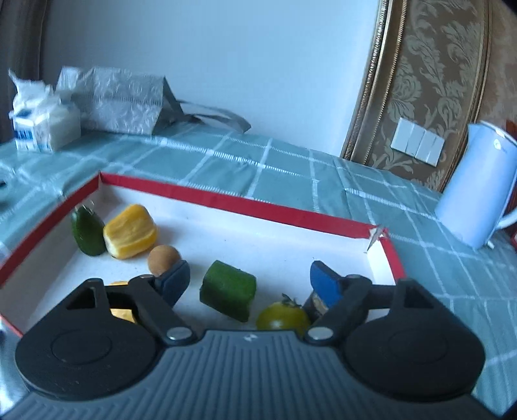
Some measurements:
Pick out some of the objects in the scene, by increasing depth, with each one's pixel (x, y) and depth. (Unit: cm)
- green tomato: [286, 314]; 13.1 cm
- green vegetable piece: [229, 290]; 14.6 cm
- green vegetable piece: [87, 227]; 16.6 cm
- brown round fruit: [162, 258]; 16.6 cm
- yellow corn piece: [133, 231]; 18.4 cm
- red and white box: [278, 245]; 23.3 cm
- silver bag: [115, 100]; 39.7 cm

